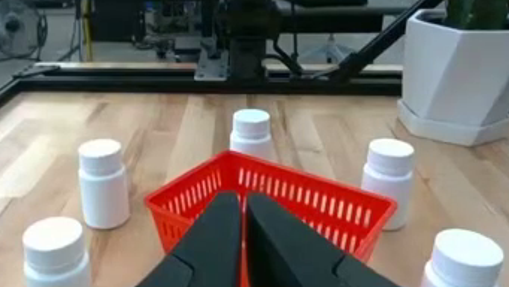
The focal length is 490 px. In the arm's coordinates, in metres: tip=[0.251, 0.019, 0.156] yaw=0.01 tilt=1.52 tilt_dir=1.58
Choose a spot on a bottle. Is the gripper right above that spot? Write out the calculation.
Bottle: at (52, 238)
Going straight down, the gripper lands: below the picture
Error right in the picture ≈ -0.093 m
Error up in the picture ≈ 0.131 m
Picture right, in the arm's axes = (cos(yaw), sin(yaw)) = (cos(0.01), sin(0.01)) = (1.000, 0.010)
Picture up, in the arm's axes = (-sin(yaw), cos(yaw)) = (-0.010, 1.000)
Move = error right × picture right + error up × picture up = -0.093 × (1.000, 0.010) + 0.131 × (-0.010, 1.000) = (-0.094, 0.130) m
New position = tip + move = (0.251, 0.019) + (-0.094, 0.130) = (0.157, 0.149) m
Length of the move = √((-0.094)² + 0.130²) = 0.160 m
Lined up (within 0.02 m)? 0.160 ≥ 0.02, so no
